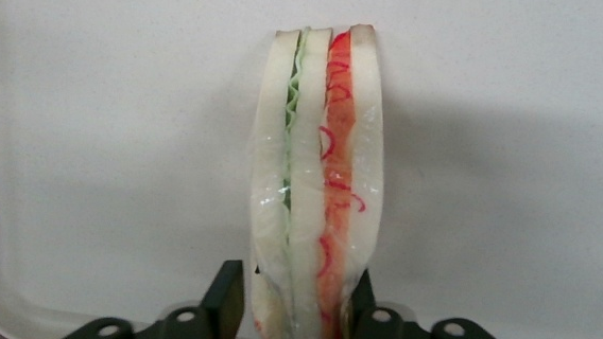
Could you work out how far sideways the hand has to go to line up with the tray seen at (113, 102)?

96 mm left.

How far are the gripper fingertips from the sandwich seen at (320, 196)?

47 mm.

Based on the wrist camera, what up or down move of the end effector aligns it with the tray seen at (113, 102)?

68 mm up.

